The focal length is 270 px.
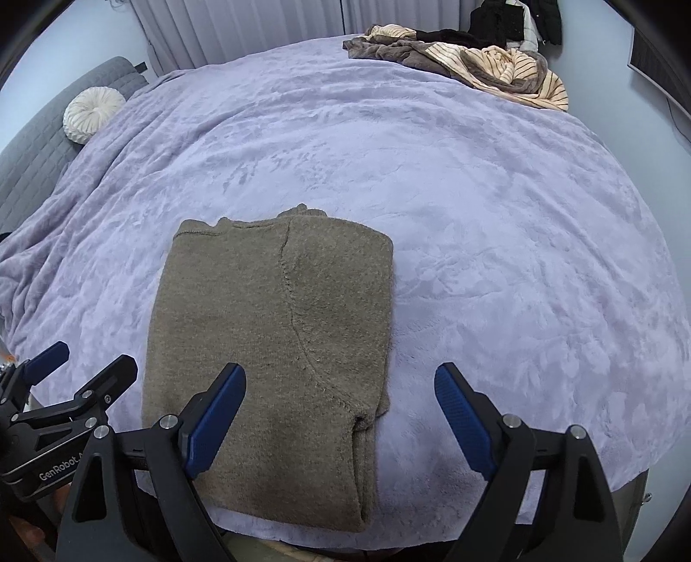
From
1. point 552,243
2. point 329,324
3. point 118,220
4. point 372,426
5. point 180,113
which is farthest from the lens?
point 180,113

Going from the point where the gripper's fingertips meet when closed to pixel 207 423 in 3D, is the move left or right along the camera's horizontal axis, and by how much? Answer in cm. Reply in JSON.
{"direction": "left", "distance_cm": 4.6}

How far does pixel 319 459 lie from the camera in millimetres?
141

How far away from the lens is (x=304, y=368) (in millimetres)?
177

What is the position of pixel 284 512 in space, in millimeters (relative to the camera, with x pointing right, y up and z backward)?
(-35, -141, -126)

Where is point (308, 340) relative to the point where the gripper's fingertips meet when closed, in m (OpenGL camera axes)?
(-0.023, 0.003, -0.060)

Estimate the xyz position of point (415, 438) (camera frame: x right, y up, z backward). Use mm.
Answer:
(57, -106, -169)

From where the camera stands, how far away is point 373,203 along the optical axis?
0.980 ft

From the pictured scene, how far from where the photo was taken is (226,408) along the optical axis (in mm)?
93

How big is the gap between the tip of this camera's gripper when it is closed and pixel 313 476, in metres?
0.078

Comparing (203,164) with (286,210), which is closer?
(286,210)

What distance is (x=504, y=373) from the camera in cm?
17.8

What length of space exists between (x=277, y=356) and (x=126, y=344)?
0.231 m

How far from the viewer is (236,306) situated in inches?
8.22

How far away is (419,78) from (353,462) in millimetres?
723

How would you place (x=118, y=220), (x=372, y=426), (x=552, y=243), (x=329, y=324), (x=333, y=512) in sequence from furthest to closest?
(x=118, y=220)
(x=552, y=243)
(x=329, y=324)
(x=372, y=426)
(x=333, y=512)

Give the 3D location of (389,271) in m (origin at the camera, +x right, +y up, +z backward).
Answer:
(0.042, 0.019, -0.213)

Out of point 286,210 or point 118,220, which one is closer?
point 286,210

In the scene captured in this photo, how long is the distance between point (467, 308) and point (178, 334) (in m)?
0.253

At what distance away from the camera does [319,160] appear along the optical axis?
0.357 meters

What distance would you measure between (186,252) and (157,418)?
0.170 meters

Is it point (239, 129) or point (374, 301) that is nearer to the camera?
point (374, 301)

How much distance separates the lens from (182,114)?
622mm

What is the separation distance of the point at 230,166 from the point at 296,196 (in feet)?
0.581

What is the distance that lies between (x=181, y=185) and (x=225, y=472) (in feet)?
1.521

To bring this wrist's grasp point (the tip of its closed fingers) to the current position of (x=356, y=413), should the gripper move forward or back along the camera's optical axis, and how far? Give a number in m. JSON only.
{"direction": "forward", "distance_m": 0.024}

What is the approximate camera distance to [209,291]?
21.9 centimetres
